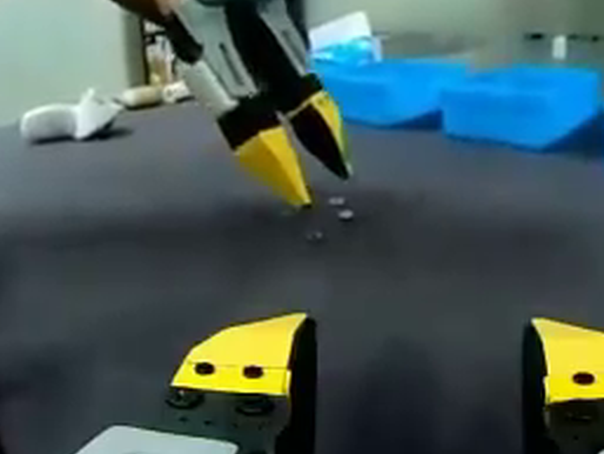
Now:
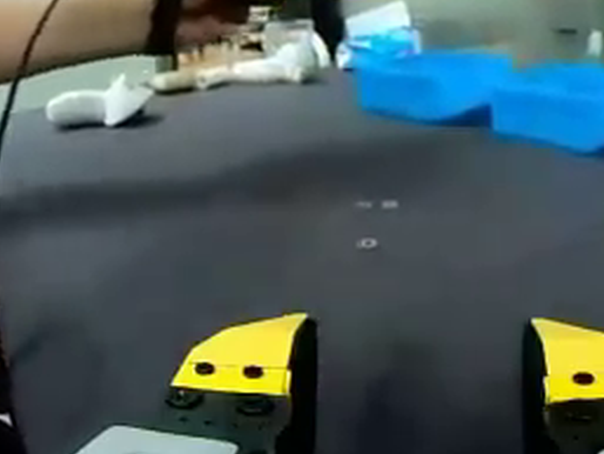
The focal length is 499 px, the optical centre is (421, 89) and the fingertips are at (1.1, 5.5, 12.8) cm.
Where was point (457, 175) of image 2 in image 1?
[414, 176]
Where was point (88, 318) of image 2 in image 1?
[67, 332]
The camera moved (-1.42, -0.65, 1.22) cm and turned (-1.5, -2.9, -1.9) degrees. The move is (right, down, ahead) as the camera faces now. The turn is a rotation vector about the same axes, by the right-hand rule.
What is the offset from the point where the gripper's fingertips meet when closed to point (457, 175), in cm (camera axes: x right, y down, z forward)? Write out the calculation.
In image 1: (414, 176)
Lens distortion: small
With the camera's turn undone = (414, 176) rotated by (1.5, 2.9, 1.9) degrees = (437, 163)
Disparity in x = 437 - 457 = -20 px
Pixels from centre = 437 - 421 = 16 px
Depth = (focal length * move right - pixels from centre * move ahead) / disparity = (499 * (-1.42) - 16 * 1.22) / (-20) = (-708.58 - 19.52) / (-20) = -728.1 / (-20) = 36.4 cm
Right of the camera = (x - centre x) * depth / focal length = (457 - 421) * 36.4 / 499 = 2.6 cm
Down from the camera = (y - centre y) * depth / focal length = (175 - 89) * 36.4 / 499 = 6.3 cm
Offset = (right, down, depth) - fingertips = (2.6, 6.3, 36.4) - (1.1, 5.5, 12.8) = (1.5, 0.8, 23.6) cm
If I closed now, would that point be between the fingertips? no
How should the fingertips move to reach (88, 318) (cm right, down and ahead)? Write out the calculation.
In image 1: (67, 332)
Lens distortion: too large to triangulate
Depth by eye ≈ 17.1 cm
Right of the camera ≈ -15.1 cm
Down from the camera ≈ 10.4 cm
Offset = (right, down, depth) - fingertips = (-15.1, 10.4, 17.1) - (1.1, 5.5, 12.8) = (-16.2, 4.9, 4.3) cm
If I closed now, would that point be between the fingertips? no
